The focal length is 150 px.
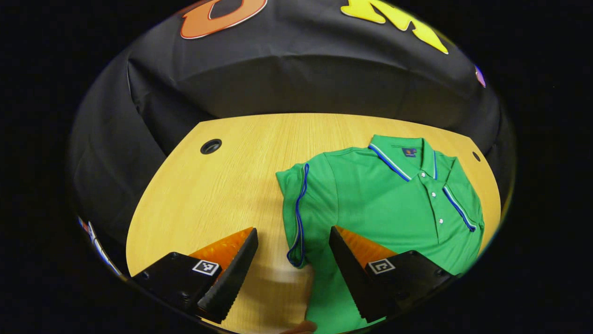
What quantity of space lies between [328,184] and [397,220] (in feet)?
0.373

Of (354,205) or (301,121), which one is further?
(301,121)

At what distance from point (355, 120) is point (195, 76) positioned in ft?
1.458

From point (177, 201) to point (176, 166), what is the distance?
0.377 ft

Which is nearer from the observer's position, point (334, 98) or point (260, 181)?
point (260, 181)

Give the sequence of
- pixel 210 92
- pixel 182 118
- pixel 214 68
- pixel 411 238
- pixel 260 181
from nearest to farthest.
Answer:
1. pixel 411 238
2. pixel 260 181
3. pixel 214 68
4. pixel 210 92
5. pixel 182 118

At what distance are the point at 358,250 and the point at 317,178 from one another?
13.5cm

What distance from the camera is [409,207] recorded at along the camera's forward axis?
16.1 centimetres

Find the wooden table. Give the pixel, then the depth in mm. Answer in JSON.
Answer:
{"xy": [217, 196], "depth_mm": 200}

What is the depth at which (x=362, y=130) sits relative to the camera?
1.010 feet

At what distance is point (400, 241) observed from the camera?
13.1 cm

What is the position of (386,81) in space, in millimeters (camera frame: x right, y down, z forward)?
(218, -236, 258)

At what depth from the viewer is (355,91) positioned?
30.2 centimetres

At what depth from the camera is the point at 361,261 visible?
0.245ft

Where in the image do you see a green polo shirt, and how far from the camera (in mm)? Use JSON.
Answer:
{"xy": [386, 201], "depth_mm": 175}

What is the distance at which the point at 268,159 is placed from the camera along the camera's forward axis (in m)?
0.254

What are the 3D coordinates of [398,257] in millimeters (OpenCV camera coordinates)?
(66, 66, 63)

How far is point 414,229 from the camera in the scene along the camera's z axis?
0.137 meters

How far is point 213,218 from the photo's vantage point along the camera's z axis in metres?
0.172
